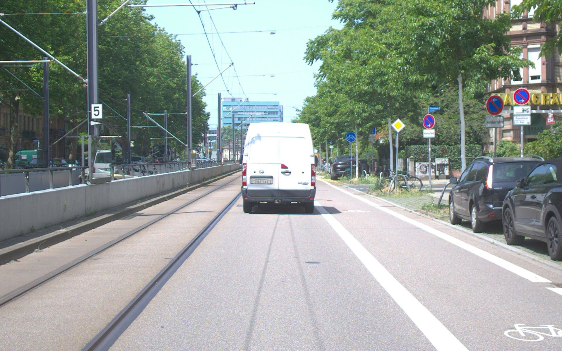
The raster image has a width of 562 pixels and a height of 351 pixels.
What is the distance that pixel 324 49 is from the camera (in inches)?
2669

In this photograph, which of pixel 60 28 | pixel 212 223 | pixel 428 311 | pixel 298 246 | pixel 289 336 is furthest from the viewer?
pixel 60 28

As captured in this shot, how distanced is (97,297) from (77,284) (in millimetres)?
1254

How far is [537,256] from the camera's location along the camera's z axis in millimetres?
15875

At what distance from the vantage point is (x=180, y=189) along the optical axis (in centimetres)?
4358

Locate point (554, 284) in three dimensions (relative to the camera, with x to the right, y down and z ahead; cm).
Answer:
(347, 141, 1264)

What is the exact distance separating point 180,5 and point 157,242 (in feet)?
30.2

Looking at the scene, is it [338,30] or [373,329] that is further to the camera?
[338,30]

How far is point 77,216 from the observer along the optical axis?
71.1 ft

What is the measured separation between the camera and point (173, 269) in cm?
1382

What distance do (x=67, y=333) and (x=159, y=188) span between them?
27.6m

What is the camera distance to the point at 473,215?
21.4 meters

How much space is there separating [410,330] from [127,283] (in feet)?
14.1

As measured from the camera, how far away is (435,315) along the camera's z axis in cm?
996

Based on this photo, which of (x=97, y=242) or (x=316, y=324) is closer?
(x=316, y=324)

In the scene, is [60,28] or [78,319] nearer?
[78,319]

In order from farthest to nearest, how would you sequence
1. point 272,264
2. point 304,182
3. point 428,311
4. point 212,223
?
point 304,182 > point 212,223 > point 272,264 > point 428,311

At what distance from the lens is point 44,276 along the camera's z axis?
13.1 m

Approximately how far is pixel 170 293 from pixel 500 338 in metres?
4.06

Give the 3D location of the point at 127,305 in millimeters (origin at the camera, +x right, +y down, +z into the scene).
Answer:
(-1566, 1369, 10371)

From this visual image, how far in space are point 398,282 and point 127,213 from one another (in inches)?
538

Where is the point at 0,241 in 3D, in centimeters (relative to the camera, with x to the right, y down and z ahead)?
(-438, 108, 1575)

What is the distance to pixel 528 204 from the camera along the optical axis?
1676cm
